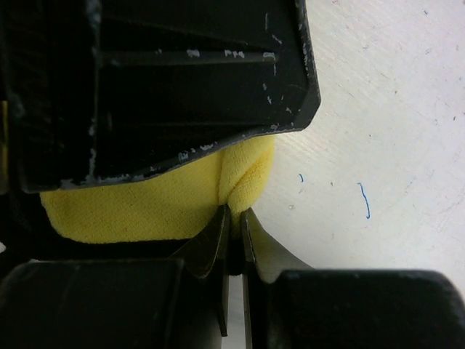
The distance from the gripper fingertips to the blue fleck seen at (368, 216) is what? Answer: Estimated at 87 millimeters.
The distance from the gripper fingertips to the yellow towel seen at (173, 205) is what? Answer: Estimated at 32 millimeters.
